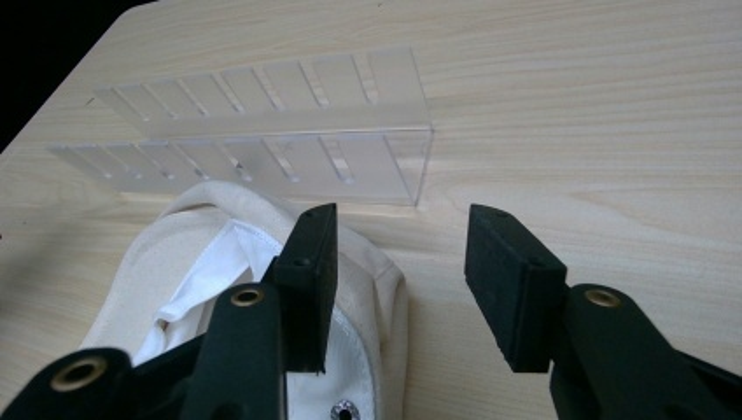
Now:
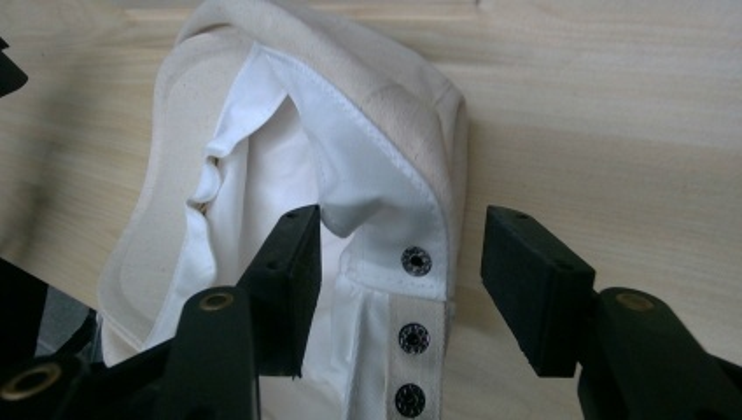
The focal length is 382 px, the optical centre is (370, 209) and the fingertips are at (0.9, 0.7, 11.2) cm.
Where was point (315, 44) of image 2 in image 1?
[277, 218]
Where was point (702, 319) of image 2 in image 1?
out of view
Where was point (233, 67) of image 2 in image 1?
[205, 240]
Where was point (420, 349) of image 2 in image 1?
out of view
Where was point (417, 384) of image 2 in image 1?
out of view
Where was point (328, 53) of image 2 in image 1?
[285, 225]
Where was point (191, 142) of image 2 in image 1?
[144, 307]
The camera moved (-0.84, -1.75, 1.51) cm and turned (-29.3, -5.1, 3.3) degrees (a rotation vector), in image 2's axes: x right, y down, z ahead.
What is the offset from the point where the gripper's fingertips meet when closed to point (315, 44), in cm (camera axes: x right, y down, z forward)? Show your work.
In image 1: (277, 218)
Lens distortion: small
With the camera's turn undone = (277, 218) rotated by (29.3, 5.1, -3.3) degrees = (298, 14)
Shift in y = 14 - 44 = -30 px
Pixels from centre = 14 - 209 = -195 px
Depth = (focal length * move down - pixels from centre * move ahead) / shift = (382 * (-1.75) - (-195) * 1.51) / (-30) = (-668.5 - (-294.45)) / (-30) = -374.05 / (-30) = 12.5 cm
Right of the camera = (x - centre x) * depth / focal length = (315 - 370) * 12.5 / 382 = -1.8 cm
Down from the camera = (y - centre y) * depth / focal length = (44 - 209) * 12.5 / 382 = -5.4 cm
From the fingertips = (right, down, depth) - fingertips = (-1.8, -5.4, 12.5) - (0.9, 0.7, 11.2) = (-2.7, -6.1, 1.3) cm
Is that point where the fingertips would close? no
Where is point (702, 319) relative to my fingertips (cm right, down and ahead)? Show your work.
In image 1: out of view, so can't triangulate
Depth ≈ 15.0 cm
Right of the camera ≈ 13.2 cm
Down from the camera ≈ 4.4 cm
From the fingertips = (right, down, depth) - fingertips = (13.2, 4.4, 15.0) - (0.9, 0.7, 11.2) = (12.3, 3.7, 3.8) cm
Is that point where the fingertips would close? no
